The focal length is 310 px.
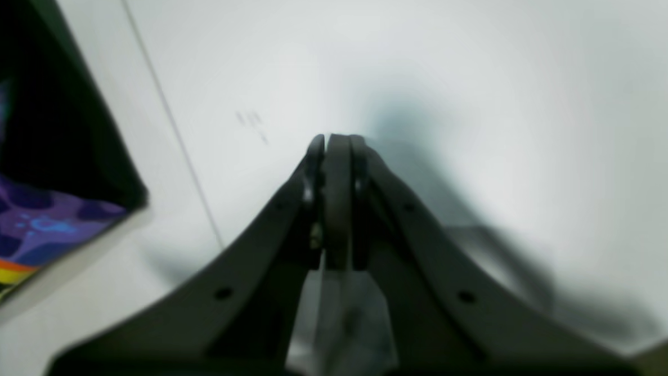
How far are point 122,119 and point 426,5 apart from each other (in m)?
0.14

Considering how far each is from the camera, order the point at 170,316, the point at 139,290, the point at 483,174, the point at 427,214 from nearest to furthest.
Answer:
the point at 170,316
the point at 427,214
the point at 483,174
the point at 139,290

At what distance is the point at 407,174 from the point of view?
0.12 metres

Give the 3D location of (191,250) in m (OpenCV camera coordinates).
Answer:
(-0.064, 0.028, 0.140)

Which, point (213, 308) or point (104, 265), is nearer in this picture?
point (213, 308)

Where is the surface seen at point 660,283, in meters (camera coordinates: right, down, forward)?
(0.109, 0.032, 0.098)

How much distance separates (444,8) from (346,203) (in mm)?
78

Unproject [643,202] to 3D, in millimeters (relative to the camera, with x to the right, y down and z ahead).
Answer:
(102, 5, 97)

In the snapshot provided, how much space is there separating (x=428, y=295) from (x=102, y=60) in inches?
6.58

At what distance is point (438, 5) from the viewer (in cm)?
10.6

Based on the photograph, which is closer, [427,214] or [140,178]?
[427,214]

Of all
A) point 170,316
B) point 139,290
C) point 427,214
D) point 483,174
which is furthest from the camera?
point 139,290

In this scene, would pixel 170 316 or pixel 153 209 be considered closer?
pixel 170 316

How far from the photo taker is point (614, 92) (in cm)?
9.6

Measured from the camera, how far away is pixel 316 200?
0.09m

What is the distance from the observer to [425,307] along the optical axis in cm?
6.0

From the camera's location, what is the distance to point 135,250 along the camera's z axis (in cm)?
14.7

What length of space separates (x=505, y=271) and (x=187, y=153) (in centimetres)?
13.6

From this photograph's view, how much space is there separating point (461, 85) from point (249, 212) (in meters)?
0.10

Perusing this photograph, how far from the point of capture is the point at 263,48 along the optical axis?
0.403ft

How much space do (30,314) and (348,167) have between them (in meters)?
0.20

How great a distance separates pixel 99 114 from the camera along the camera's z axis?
14.4 cm

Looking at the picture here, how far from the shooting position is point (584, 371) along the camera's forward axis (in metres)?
0.04
